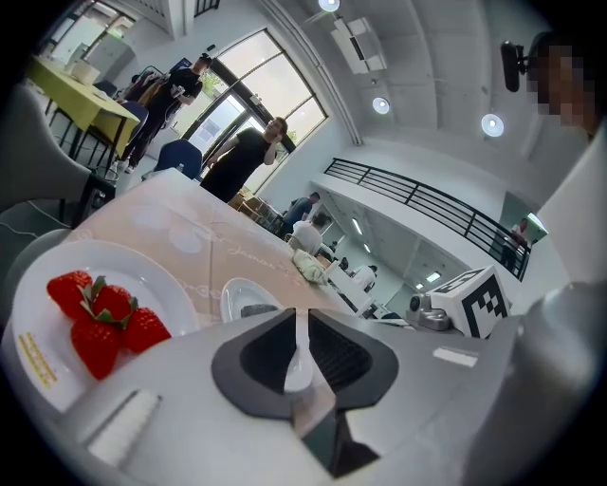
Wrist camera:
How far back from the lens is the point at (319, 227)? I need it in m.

About 1.76 metres

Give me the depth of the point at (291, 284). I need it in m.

About 0.40 metres

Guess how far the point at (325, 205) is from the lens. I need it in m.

About 5.36 metres

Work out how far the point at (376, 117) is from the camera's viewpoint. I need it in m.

About 3.85 metres

